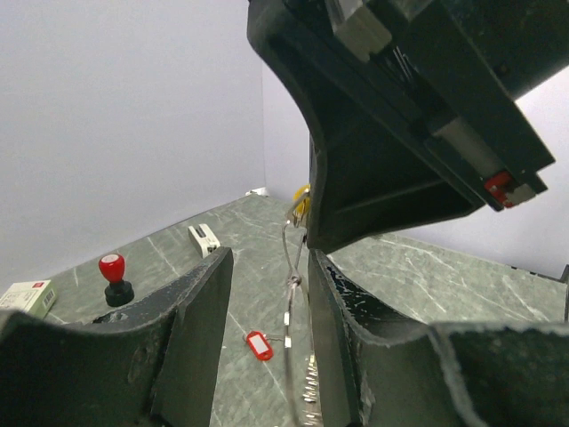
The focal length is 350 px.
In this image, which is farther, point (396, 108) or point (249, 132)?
point (249, 132)

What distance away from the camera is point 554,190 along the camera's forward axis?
58.6 cm

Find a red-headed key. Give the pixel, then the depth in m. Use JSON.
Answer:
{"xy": [260, 345], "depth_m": 0.449}

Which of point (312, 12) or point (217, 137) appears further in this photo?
point (217, 137)

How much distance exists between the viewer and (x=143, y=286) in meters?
0.57

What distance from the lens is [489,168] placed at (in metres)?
0.10

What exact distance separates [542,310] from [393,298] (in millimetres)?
215

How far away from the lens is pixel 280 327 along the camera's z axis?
0.48 m

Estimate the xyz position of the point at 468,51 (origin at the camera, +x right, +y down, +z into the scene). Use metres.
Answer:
(0.038, -0.034, 0.070)

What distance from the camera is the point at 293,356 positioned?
0.44m

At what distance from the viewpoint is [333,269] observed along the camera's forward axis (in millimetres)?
115

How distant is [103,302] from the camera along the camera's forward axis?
53.8 centimetres

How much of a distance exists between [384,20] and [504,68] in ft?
0.13

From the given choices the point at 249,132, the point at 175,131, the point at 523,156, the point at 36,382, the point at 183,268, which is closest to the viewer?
the point at 36,382

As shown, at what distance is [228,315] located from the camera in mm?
509

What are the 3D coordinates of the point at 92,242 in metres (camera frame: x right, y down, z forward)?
(-0.374, 0.052, 0.675)

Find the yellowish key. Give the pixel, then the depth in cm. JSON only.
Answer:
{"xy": [302, 200], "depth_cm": 15.4}

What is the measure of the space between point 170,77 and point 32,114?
0.26 meters

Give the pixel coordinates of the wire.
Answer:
[292, 294]

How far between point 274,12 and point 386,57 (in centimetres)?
2.9
